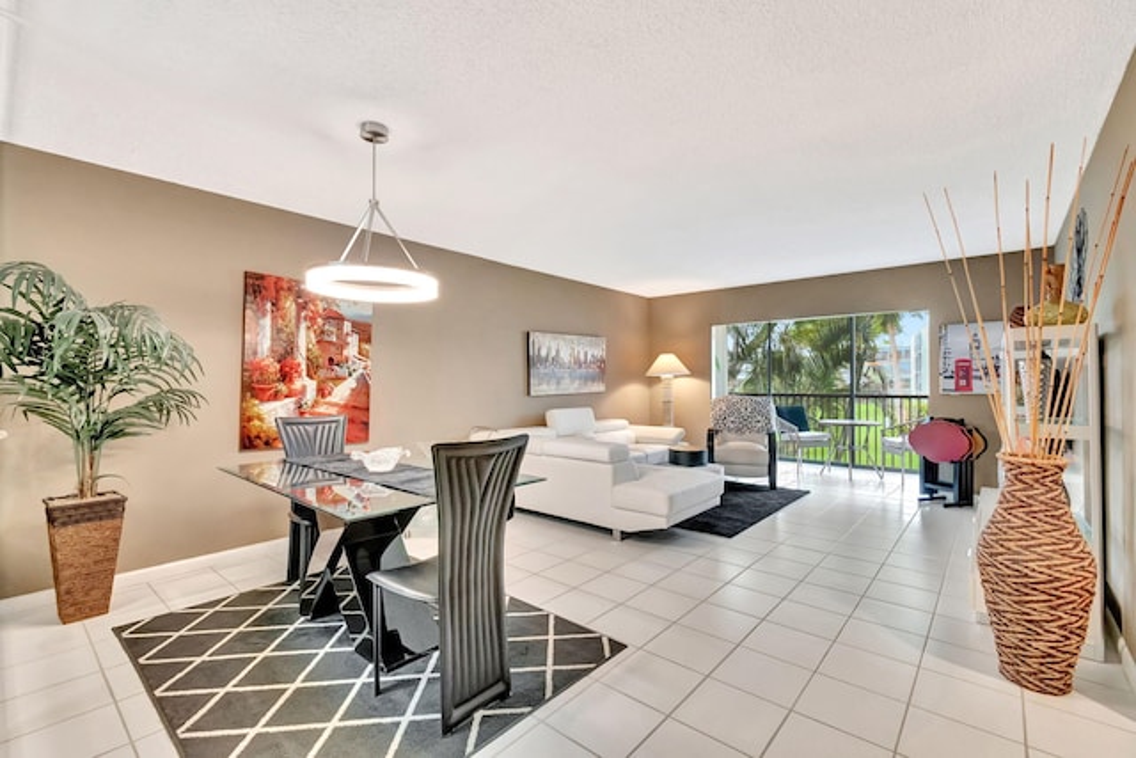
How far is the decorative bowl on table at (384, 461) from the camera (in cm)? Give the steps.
Edges: (352, 459), (408, 452)
Actual span ≈ 30.2 cm
Apparent span = √((408 - 352)² + (459 - 452)²) = 56 px
Focal length ≈ 510 px
Distance = focal length · actual span / apparent span = 510 · 30.2 / 56 = 275.0 cm
